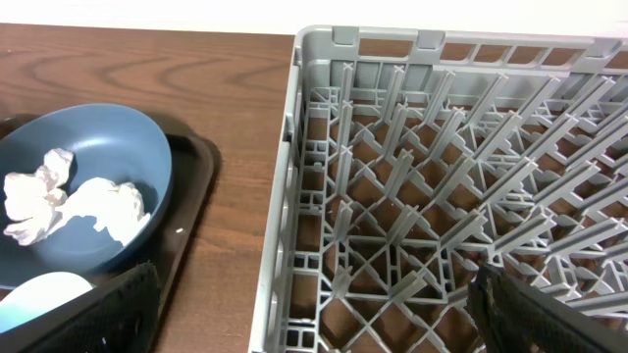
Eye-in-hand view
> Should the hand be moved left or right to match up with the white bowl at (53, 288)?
Left, that's it.
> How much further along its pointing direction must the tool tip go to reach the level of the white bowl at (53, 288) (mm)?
Estimated 102 millimetres.
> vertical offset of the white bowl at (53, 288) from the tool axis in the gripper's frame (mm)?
Move the gripper 101 millimetres down.
